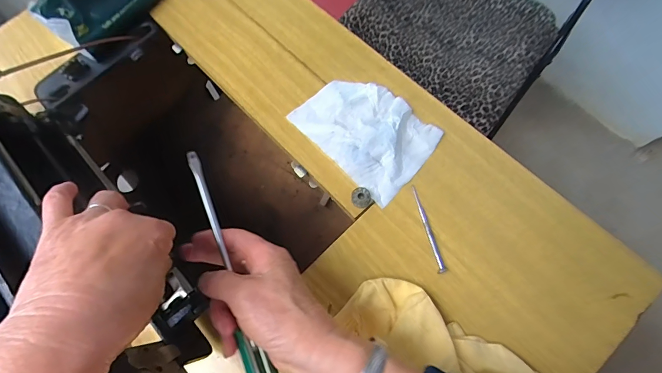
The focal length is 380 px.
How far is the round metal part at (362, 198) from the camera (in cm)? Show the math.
Edges: (351, 200), (373, 200)
Physical size ≈ 2.4 cm
Size in pixels = 373 - 351 = 22 px
Distance = focal length · physical size / size in pixels = 380 · 2.4 / 22 = 41.5 cm
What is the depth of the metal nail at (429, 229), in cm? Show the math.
Edges: (415, 187), (443, 273)
Physical size ≈ 9.5 cm
Size in pixels = √((443 - 415)² + (273 - 187)²) = 90 px
Distance = focal length · physical size / size in pixels = 380 · 9.5 / 90 = 40.1 cm
